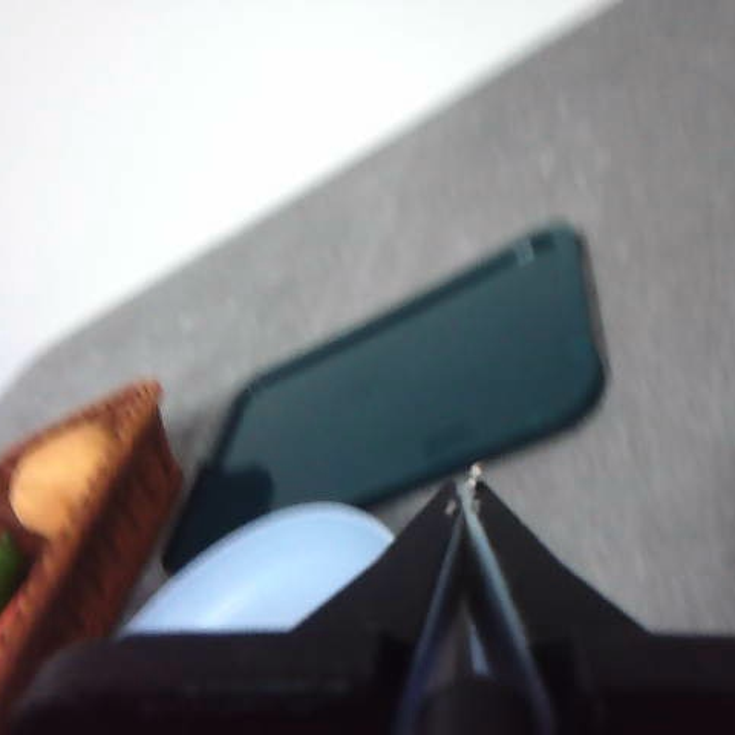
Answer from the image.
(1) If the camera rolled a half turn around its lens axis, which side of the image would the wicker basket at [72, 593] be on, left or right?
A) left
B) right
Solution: B)
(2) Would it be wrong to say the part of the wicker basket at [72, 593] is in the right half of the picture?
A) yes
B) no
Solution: A)
